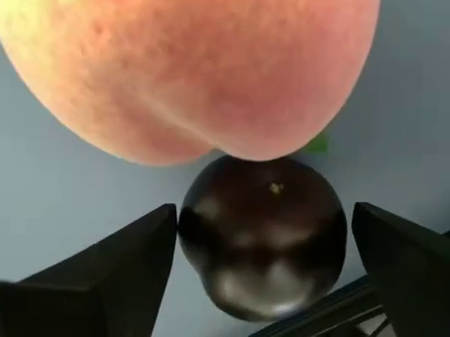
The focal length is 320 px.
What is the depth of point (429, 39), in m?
0.103
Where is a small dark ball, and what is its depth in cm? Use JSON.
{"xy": [262, 232], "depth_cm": 9.1}
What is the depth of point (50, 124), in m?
0.146
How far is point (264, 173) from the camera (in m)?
0.099
